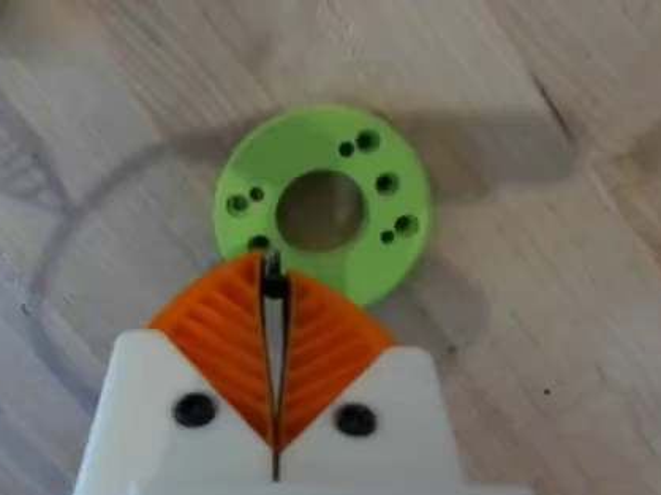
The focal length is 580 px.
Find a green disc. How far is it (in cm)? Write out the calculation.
Position in the image: (321, 139)
Opposite edges: (228, 162), (429, 231)
Span in the image = √((429 - 228)² + (231 - 162)²) = 213 px
True span ≈ 8.6 cm
Distance from the camera = focal length × true span / span in the image = 580 × 8.6 / 213 = 23.4 cm
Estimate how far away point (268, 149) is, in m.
0.230
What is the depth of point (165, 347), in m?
0.162
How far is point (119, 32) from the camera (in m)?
0.240
